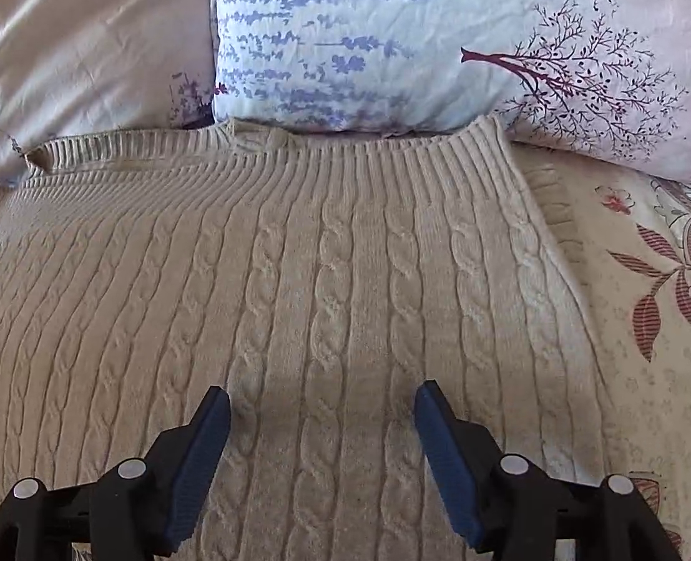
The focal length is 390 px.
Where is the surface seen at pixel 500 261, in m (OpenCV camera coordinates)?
(0.062, -0.008, 0.143)

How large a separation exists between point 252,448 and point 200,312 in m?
0.057

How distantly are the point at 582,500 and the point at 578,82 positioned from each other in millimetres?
188

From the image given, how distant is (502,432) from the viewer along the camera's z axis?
0.350 feet

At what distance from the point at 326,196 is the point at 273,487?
126 millimetres

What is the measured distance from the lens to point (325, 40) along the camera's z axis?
0.553ft

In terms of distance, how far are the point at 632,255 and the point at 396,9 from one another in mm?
176

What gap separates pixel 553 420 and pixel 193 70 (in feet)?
0.881

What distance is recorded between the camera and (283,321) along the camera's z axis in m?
0.135

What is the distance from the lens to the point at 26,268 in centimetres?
16.0

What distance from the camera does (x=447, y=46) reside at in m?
0.159

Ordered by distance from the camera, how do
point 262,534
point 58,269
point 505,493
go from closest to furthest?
point 505,493 → point 262,534 → point 58,269

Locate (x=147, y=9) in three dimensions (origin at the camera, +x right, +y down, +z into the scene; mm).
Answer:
(-120, -174, 173)

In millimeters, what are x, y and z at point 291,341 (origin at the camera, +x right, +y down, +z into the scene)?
(-18, 21, 130)

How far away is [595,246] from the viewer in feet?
0.561

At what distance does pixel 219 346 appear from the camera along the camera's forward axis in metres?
0.130

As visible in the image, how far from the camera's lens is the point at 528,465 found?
0.071 m

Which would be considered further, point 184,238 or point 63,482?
point 184,238

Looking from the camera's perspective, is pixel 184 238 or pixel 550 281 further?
pixel 184 238

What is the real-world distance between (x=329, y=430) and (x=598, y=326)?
0.419 ft

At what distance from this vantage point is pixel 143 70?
7.63 inches

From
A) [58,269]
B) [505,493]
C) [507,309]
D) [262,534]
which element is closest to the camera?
[505,493]
